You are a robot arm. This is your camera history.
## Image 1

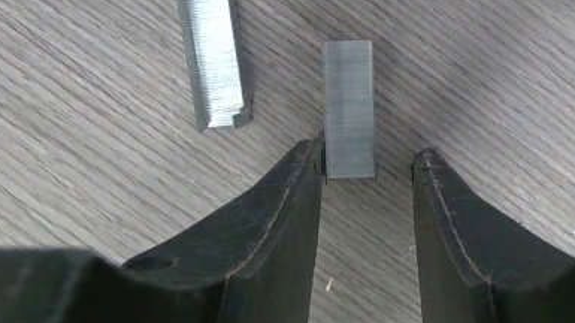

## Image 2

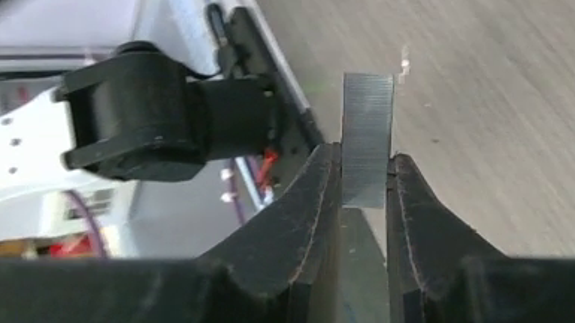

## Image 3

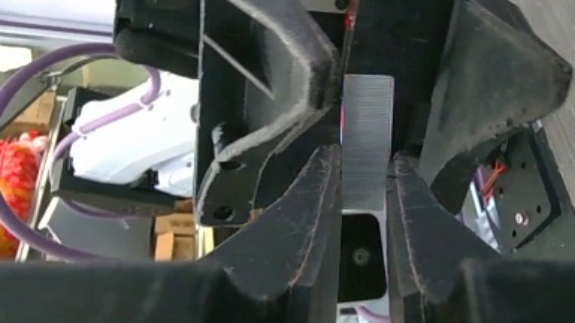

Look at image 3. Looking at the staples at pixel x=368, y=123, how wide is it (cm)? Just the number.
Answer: 1.3
